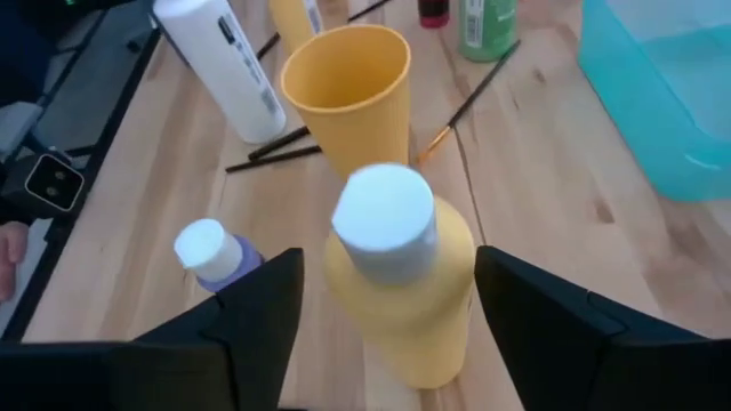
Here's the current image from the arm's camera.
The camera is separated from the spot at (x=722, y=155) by 19.4 cm.
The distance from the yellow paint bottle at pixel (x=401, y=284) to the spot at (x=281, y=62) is 38.4 cm.
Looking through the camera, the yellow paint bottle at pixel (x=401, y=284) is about 10.5 cm away.
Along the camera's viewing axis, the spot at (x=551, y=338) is 7.3 cm out.
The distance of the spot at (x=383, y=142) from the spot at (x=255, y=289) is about 17.2 cm.
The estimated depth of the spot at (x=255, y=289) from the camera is 7.6 cm.
